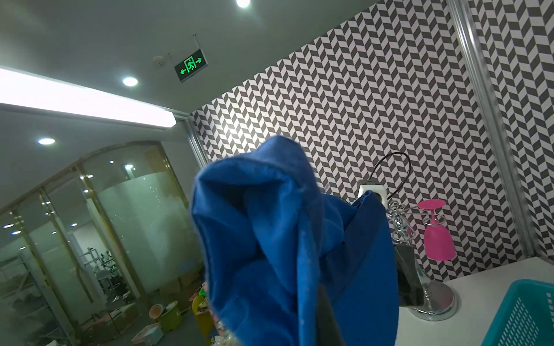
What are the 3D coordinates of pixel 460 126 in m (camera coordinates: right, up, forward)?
(0.540, 0.158, 0.607)

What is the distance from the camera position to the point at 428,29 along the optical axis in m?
0.585

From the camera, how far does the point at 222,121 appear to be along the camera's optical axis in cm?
75.0

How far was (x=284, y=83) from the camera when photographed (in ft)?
2.249

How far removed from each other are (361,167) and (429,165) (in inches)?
8.37

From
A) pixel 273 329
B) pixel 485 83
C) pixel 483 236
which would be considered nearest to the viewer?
pixel 273 329

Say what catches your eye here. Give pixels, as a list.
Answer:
- cap (284, 239)

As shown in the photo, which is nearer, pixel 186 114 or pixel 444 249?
pixel 444 249

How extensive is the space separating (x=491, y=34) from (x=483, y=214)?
1.627 feet

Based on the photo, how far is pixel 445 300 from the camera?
1.974ft

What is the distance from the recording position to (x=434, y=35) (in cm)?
58.5

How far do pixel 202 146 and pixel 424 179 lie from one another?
0.826m

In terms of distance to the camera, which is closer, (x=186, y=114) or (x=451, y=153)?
(x=451, y=153)

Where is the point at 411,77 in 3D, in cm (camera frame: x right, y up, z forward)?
(38.7, 30.4, 61.2)

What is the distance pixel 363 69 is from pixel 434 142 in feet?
1.044

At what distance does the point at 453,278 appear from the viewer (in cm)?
68.2

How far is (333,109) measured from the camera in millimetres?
665

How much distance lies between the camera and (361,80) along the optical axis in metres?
0.636
